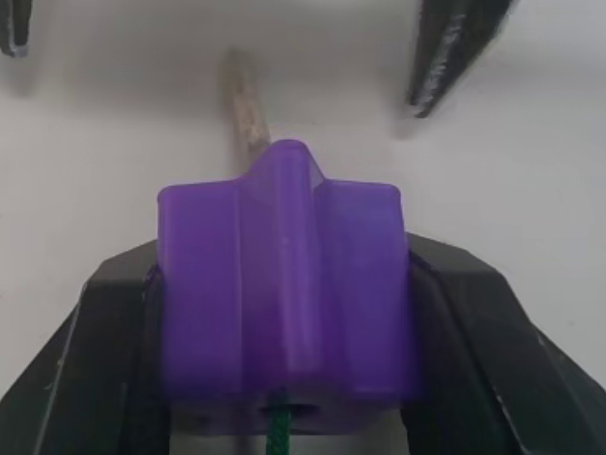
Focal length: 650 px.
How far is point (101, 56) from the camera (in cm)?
12.3
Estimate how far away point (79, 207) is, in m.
0.11
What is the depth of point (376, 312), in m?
0.08
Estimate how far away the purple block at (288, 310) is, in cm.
7.7
